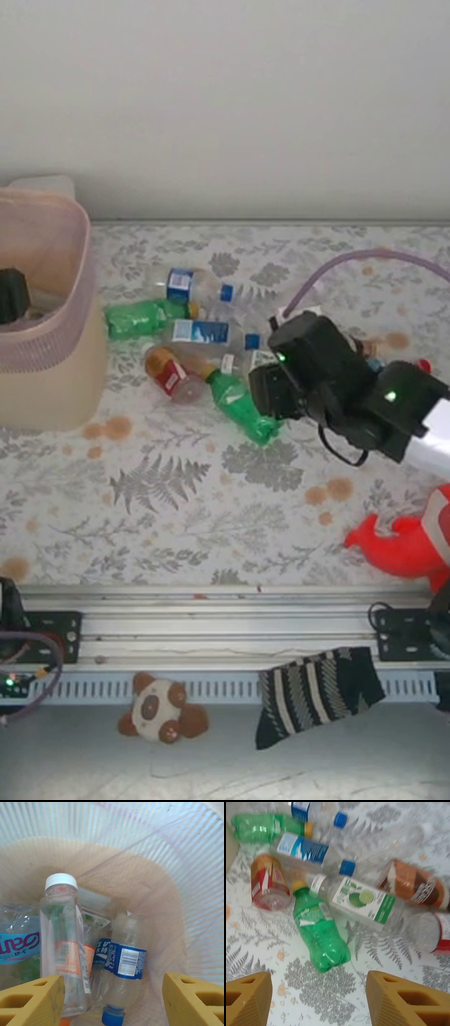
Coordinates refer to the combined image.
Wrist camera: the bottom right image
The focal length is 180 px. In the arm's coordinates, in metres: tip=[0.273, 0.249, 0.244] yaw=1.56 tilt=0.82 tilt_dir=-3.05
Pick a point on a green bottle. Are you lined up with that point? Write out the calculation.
Green bottle: at (319, 932)
Going straight down, the gripper lands at: (334, 980)
Gap right in the picture ≈ -0.018 m
Gap up in the picture ≈ 0.068 m
Picture right, in the arm's axes = (cos(yaw), sin(yaw)) = (cos(1.56), sin(1.56)) = (0.011, 1.000)
Picture up, in the arm's axes = (-sin(yaw), cos(yaw)) = (-1.000, 0.011)
Move = gap right × picture right + gap up × picture up = -0.018 × (0.011, 1.000) + 0.068 × (-1.000, 0.011) = (-0.068, -0.017) m
New position = tip + move = (0.273, 0.249) + (-0.068, -0.017) = (0.205, 0.232) m
Length of the move = √((-0.068)² + (-0.017)²) = 0.070 m
Lined up (within 0.02 m)? 0.070 ≥ 0.02, so no
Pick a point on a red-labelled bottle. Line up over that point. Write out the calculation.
Red-labelled bottle: at (268, 881)
Going straight down, the gripper lands at: (334, 980)
Gap right in the picture ≈ -0.099 m
Gap up in the picture ≈ 0.151 m
Picture right, in the arm's axes = (cos(yaw), sin(yaw)) = (cos(1.56), sin(1.56)) = (0.011, 1.000)
Picture up, in the arm's axes = (-sin(yaw), cos(yaw)) = (-1.000, 0.011)
Move = gap right × picture right + gap up × picture up = -0.099 × (0.011, 1.000) + 0.151 × (-1.000, 0.011) = (-0.152, -0.097) m
New position = tip + move = (0.273, 0.249) + (-0.152, -0.097) = (0.121, 0.152) m
Length of the move = √((-0.152)² + (-0.097)²) = 0.180 m
Lined up before the move (within 0.02 m)? 0.180 ≥ 0.02, so no
